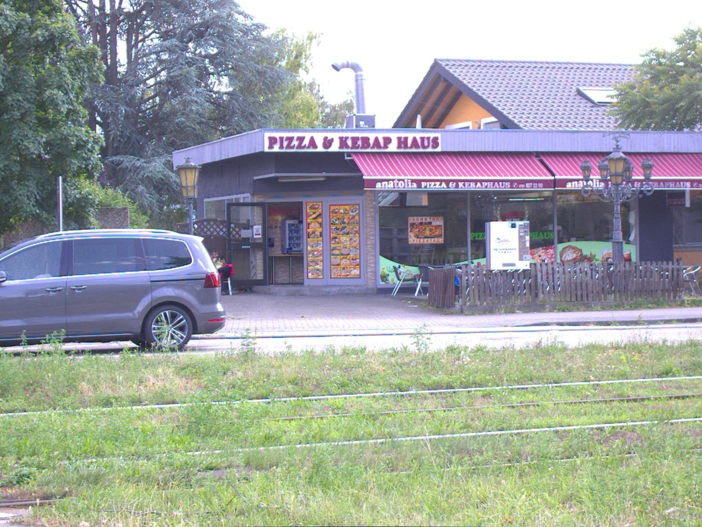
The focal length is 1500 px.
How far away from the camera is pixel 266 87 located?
6530cm

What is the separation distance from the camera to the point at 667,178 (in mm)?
36371

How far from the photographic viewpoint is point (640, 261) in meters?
33.1

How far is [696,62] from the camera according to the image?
3979cm

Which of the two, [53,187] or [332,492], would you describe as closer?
[332,492]

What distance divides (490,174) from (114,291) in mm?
16299

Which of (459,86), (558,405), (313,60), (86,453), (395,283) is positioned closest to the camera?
(86,453)

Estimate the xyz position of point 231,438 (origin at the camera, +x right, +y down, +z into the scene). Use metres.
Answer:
(-0.89, 1.29, 11.22)

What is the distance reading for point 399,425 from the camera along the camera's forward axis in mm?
11806

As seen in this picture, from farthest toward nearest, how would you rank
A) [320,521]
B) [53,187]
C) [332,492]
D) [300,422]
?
[53,187]
[300,422]
[332,492]
[320,521]

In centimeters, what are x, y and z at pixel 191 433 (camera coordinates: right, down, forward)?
(-119, 126, 1124)

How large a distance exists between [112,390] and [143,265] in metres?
6.66

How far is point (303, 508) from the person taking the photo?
304 inches

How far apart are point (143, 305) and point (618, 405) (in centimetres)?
901

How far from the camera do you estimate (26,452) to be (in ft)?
33.5

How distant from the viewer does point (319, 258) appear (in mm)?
37728

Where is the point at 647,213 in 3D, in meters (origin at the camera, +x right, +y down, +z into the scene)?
(7.62, -1.27, 38.66)

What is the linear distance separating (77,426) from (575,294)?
21.8 m

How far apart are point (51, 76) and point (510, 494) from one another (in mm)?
26631

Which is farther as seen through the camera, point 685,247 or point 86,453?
point 685,247

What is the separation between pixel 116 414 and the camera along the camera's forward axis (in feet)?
42.4

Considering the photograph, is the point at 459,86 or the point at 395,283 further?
the point at 459,86

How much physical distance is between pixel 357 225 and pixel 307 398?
23.4 m
